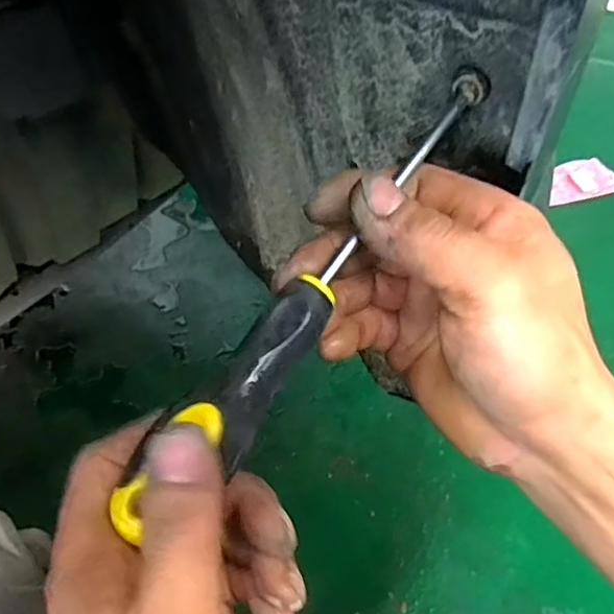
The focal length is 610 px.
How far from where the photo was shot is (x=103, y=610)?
0.162 meters

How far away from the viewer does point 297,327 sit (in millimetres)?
212

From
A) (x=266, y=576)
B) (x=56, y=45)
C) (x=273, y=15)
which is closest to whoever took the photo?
(x=266, y=576)

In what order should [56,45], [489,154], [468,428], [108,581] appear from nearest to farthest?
[108,581] → [468,428] → [489,154] → [56,45]

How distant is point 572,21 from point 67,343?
1071 millimetres

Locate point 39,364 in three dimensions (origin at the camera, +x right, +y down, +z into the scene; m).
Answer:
(-0.490, 0.112, 1.092)

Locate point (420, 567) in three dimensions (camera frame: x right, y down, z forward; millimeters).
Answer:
(152, 350, 767)

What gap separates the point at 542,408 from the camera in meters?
0.208

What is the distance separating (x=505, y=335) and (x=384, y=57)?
0.142 meters

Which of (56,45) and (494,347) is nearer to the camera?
(494,347)

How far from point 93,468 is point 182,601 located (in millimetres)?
61

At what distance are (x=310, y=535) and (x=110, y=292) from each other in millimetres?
688

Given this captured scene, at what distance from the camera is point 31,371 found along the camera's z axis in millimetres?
1079

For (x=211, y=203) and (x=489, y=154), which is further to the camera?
(x=211, y=203)

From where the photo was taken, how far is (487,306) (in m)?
0.205

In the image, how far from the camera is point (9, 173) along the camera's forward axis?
20.36 inches

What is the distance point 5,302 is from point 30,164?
15.4 cm

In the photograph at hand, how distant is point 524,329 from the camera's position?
0.668ft

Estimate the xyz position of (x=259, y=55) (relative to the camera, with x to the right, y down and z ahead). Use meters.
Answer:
(-0.026, -0.128, 0.349)

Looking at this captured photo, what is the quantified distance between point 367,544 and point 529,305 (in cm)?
65.7

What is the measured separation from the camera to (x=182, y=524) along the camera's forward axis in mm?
165

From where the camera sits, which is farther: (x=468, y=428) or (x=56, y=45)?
(x=56, y=45)

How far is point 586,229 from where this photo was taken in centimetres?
129.9
